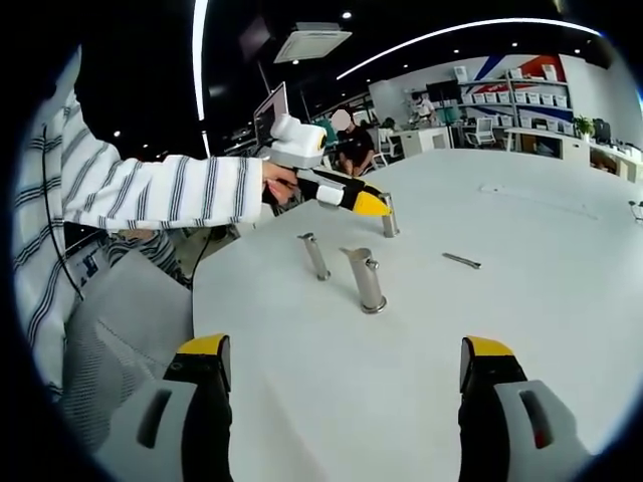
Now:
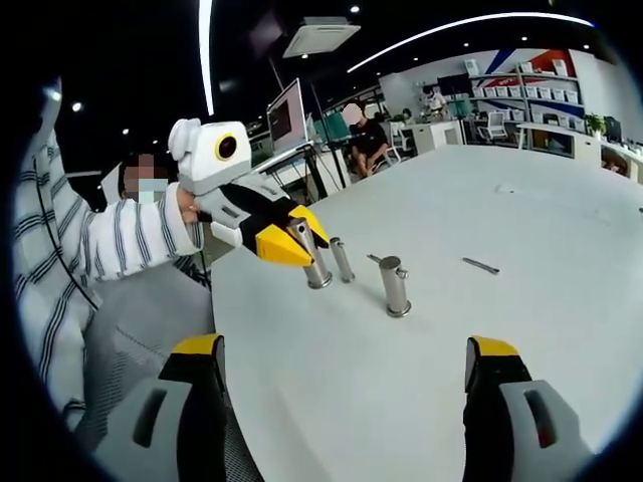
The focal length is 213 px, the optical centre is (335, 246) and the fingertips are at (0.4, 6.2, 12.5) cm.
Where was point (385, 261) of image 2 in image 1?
[355, 253]
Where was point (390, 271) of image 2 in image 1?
[360, 263]
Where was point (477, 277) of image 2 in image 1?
[457, 272]
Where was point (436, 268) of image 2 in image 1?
[414, 264]
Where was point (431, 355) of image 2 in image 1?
[408, 353]
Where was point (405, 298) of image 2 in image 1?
[379, 293]
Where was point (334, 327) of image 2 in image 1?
[307, 323]
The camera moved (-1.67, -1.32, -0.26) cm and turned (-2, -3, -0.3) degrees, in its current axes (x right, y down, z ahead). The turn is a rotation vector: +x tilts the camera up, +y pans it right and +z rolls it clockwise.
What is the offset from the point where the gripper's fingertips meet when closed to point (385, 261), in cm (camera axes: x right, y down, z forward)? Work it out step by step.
In image 1: (355, 253)
Lens distortion: small
Without the rotation = (355, 253) rotated by (2, 3, 0.3) degrees = (366, 246)
Shift in x = 366 − 385 = -19 px
Pixels from centre = 366 − 335 = 31 px
Depth = (focal length × move right − pixels from centre × move ahead) / shift = (213 × (-1.67) − 31 × (-0.26)) / (-19) = (-355.71 − (-8.06)) / (-19) = -347.65 / (-19) = 18.3 cm
Right of the camera = (x − centre x) × depth / focal length = (385 − 335) × 18.3 / 213 = 4.3 cm
Down from the camera = (y − centre y) × depth / focal length = (261 − 246) × 18.3 / 213 = 1.3 cm
From the fingertips = (right, down, depth) − fingertips = (4.3, 1.3, 18.3) − (0.4, 6.2, 12.5) = (3.9, -4.9, 5.8) cm
Between the fingers? no
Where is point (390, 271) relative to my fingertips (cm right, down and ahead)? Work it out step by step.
In image 1: (360, 263)
Lens distortion: small
Without the rotation = (360, 263) rotated by (2, 3, 0.3) degrees = (371, 256)
Shift in x = 371 − 390 = -19 px
Pixels from centre = 371 − 335 = 36 px
Depth = (focal length × move right − pixels from centre × move ahead) / shift = (213 × (-1.67) − 36 × (-0.26)) / (-19) = (-355.71 − (-9.36)) / (-19) = -346.35 / (-19) = 18.2 cm
Right of the camera = (x − centre x) × depth / focal length = (390 − 335) × 18.2 / 213 = 4.7 cm
Down from the camera = (y − centre y) × depth / focal length = (271 − 246) × 18.2 / 213 = 2.1 cm
From the fingertips = (right, down, depth) − fingertips = (4.7, 2.1, 18.2) − (0.4, 6.2, 12.5) = (4.3, -4.1, 5.7) cm
Between the fingers? no
